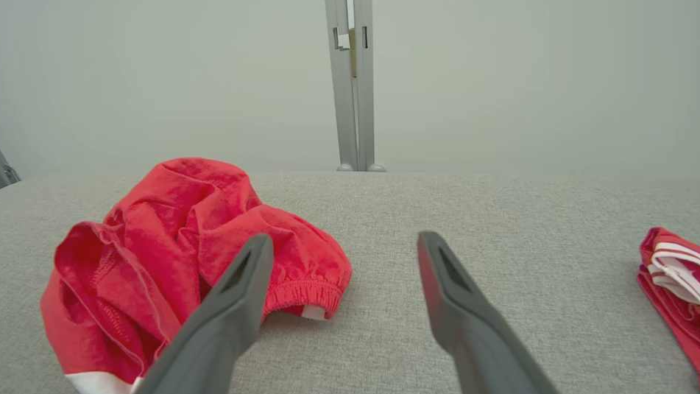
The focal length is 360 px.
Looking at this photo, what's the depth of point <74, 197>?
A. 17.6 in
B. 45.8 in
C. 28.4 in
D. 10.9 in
A
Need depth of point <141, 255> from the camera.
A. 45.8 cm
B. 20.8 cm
B
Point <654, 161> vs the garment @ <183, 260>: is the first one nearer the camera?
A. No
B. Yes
A
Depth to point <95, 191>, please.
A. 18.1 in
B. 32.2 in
A
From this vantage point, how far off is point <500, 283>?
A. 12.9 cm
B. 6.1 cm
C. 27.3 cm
C
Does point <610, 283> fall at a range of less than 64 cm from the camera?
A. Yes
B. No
A
